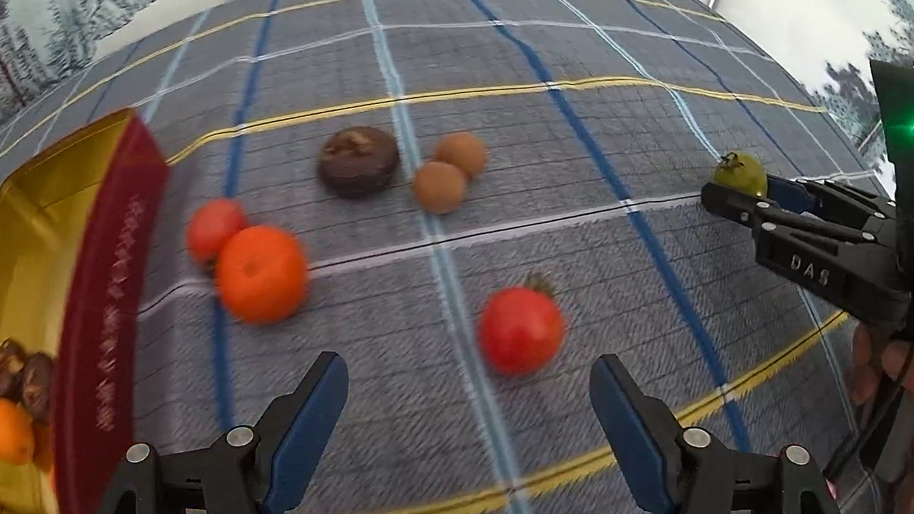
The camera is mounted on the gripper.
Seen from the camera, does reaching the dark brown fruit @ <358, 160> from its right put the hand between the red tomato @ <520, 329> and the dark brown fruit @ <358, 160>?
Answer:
yes
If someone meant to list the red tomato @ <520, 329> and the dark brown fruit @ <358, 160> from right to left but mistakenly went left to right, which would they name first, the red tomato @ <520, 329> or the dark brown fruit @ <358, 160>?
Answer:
the dark brown fruit
